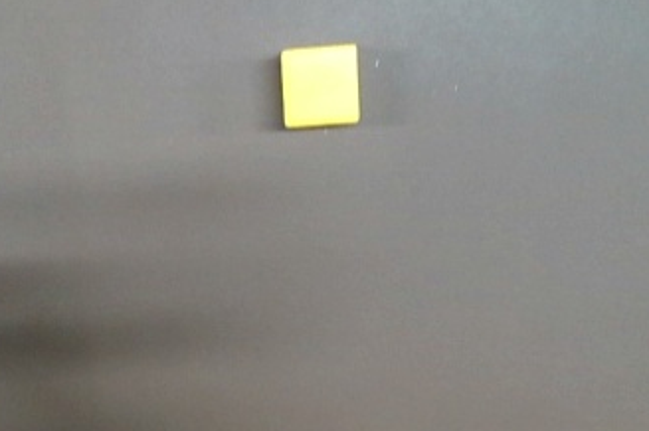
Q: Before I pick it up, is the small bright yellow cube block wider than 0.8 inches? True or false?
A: true
